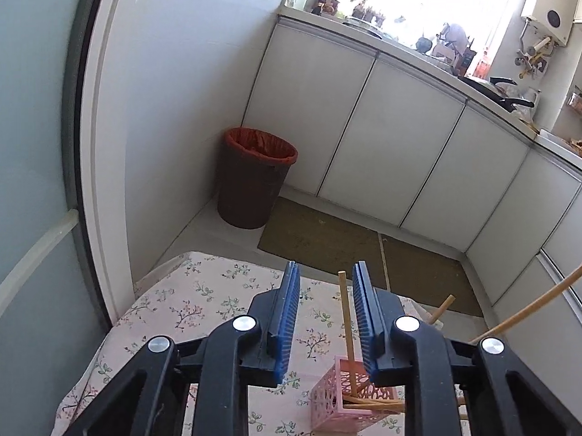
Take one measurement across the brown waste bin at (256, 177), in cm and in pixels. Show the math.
True size ≈ 37.4 cm
Edges: (226, 222), (266, 132)
Apparent size = √((266 - 226)² + (222 - 132)²) = 98 px
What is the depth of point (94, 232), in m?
0.23
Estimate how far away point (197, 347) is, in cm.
7.1
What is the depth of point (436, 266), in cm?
126.0
